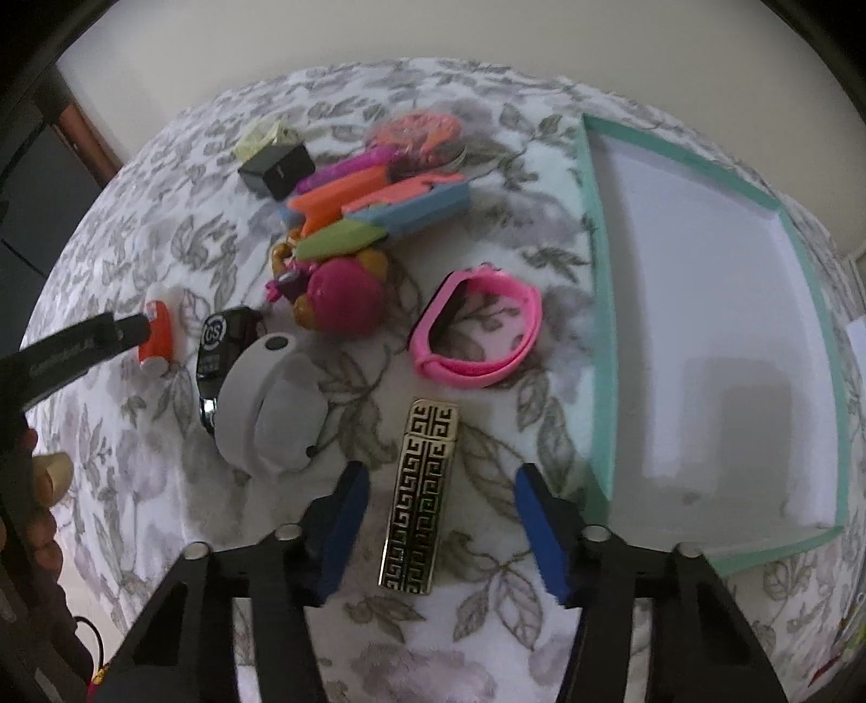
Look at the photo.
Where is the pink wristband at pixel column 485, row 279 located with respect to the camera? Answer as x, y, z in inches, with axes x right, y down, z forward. [0.9, -1.9, 6.0]
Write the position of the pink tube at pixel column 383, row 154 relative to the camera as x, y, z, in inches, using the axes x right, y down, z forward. [-1.3, -5.2, 6.3]
